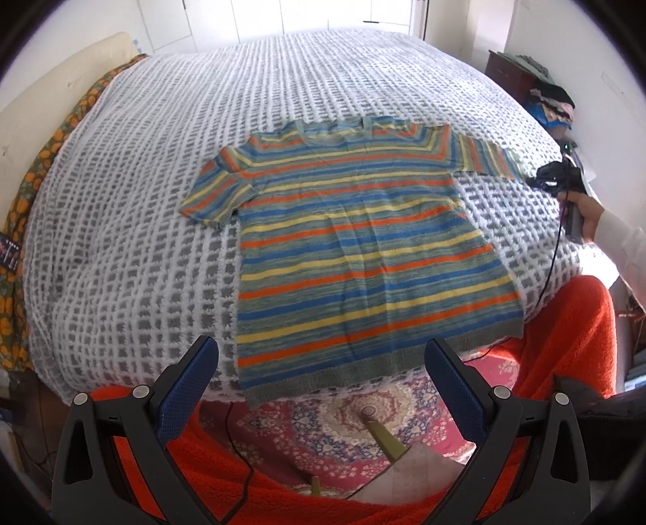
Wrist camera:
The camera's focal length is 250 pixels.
striped knit T-shirt pixel ... (355, 258)
the patterned rug near (363, 420) vs the surface at (510, 206) closest ... The surface at (510, 206).
bed pixel ... (122, 210)
